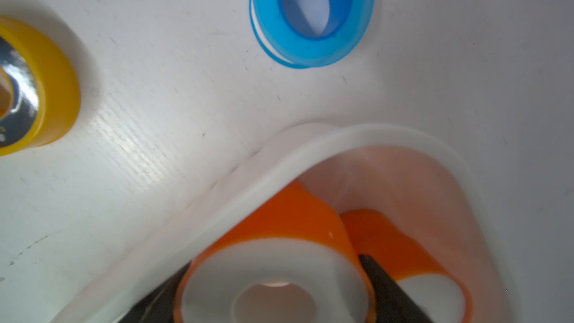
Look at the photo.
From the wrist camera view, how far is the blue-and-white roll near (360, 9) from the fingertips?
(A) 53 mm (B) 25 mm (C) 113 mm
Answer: C
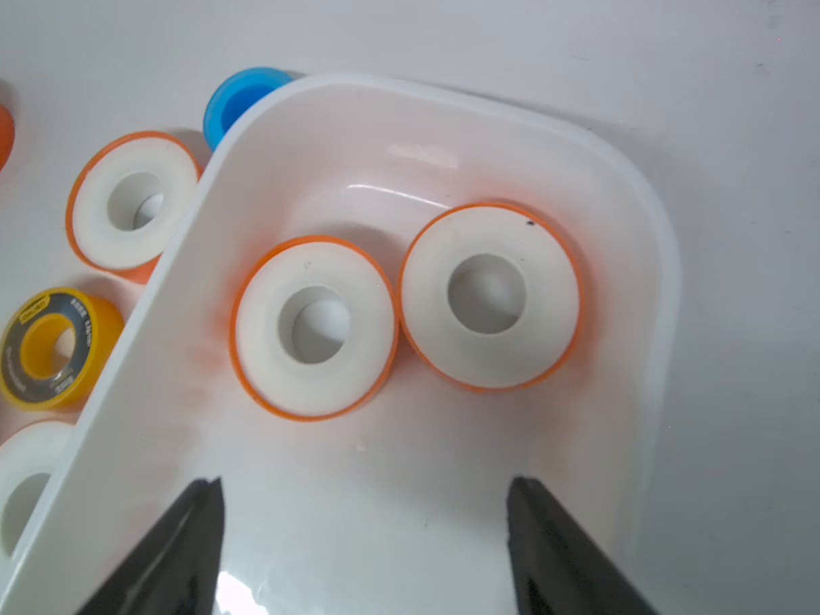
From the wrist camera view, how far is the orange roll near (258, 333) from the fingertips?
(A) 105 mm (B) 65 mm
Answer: A
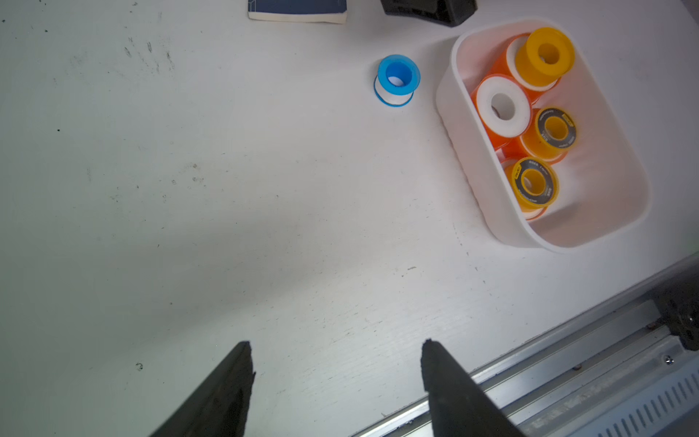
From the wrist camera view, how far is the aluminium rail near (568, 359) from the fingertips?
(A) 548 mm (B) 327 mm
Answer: B
